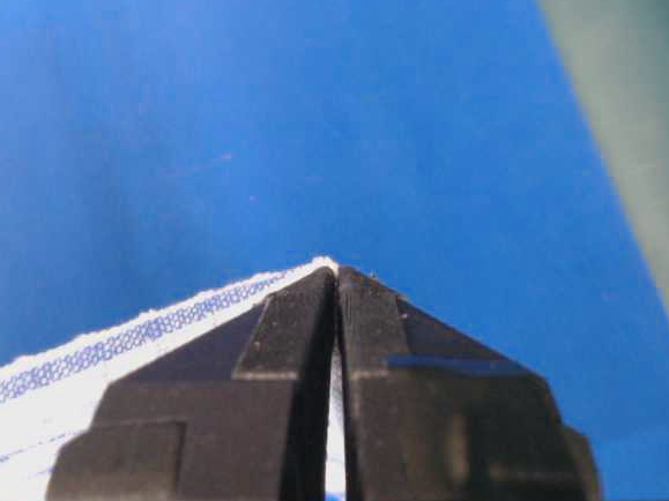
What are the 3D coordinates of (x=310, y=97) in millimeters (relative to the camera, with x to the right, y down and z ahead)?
(-11, -69, 338)

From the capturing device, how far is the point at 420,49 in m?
0.35

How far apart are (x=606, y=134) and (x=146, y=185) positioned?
0.21 metres

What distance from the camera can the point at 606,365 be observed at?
12.04 inches

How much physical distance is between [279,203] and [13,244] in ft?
0.35

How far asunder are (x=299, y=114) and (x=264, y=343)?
0.25 metres

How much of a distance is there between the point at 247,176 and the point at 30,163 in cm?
9.0

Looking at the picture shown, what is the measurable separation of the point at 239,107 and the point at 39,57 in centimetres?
9.1

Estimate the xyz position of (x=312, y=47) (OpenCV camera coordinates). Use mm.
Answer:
(-10, -94, 348)

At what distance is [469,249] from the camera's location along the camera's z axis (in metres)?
0.32

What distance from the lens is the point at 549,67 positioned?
355mm

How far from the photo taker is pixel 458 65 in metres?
0.35

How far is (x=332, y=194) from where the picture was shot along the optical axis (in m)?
0.32

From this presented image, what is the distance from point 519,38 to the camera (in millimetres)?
359

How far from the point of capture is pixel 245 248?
310 millimetres

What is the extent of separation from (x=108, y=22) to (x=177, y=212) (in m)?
0.10

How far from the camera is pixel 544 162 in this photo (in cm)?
33.7

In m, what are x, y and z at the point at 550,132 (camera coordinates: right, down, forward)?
(0.098, -0.054, 0.342)
